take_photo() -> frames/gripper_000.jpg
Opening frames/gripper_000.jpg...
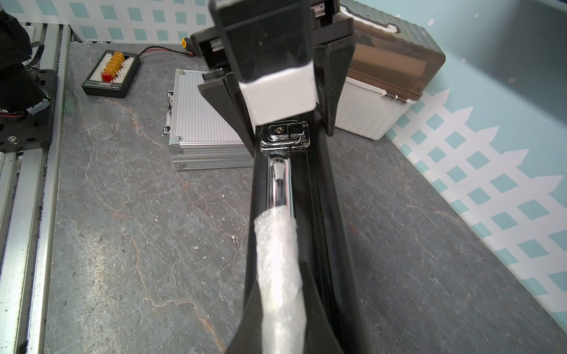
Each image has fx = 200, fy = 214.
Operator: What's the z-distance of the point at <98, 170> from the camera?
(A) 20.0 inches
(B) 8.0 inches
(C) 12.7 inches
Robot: (C) 12.7 inches
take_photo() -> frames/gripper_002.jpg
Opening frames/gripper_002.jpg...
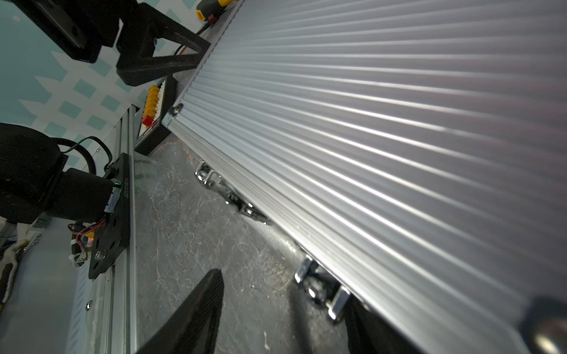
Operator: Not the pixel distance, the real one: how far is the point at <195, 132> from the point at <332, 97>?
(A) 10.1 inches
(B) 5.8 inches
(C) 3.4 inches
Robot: (C) 3.4 inches
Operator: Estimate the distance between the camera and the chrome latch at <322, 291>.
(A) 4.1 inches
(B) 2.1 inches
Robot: (A) 4.1 inches
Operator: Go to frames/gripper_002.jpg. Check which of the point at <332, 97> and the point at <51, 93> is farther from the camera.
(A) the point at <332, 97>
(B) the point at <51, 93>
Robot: (B) the point at <51, 93>
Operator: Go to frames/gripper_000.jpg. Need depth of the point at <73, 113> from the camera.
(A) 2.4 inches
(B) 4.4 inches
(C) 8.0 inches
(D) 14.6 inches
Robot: (D) 14.6 inches
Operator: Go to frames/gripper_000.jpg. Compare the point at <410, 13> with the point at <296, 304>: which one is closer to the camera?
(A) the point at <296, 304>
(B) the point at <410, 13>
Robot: (A) the point at <296, 304>
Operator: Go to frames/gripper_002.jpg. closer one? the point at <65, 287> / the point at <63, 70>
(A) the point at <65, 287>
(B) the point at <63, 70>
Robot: (A) the point at <65, 287>
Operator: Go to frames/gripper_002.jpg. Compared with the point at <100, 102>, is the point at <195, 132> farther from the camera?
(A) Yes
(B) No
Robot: (B) No
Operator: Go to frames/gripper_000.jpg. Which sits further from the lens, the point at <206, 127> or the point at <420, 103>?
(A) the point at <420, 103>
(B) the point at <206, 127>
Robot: (A) the point at <420, 103>
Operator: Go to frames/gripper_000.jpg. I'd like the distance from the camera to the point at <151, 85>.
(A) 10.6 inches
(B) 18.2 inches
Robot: (B) 18.2 inches
